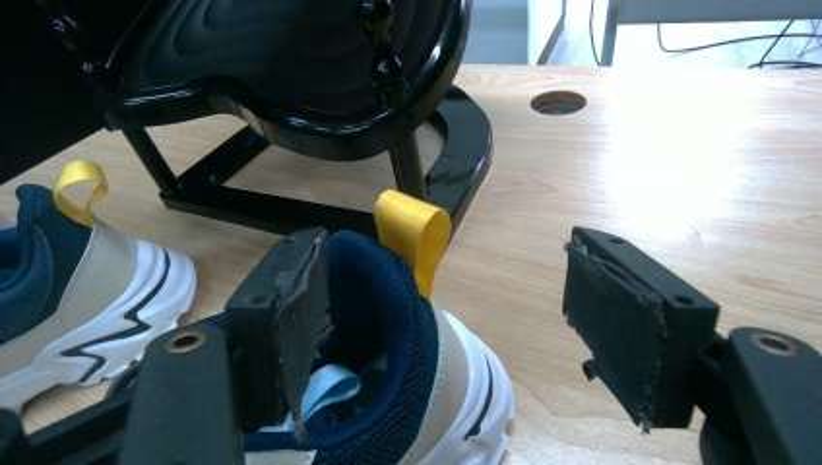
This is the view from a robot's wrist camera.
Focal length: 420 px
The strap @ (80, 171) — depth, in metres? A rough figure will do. 0.21m, roughly.
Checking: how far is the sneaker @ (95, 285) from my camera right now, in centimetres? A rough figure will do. It's roughly 22cm from the lens.
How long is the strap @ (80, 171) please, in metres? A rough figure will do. I'd guess 0.03m.
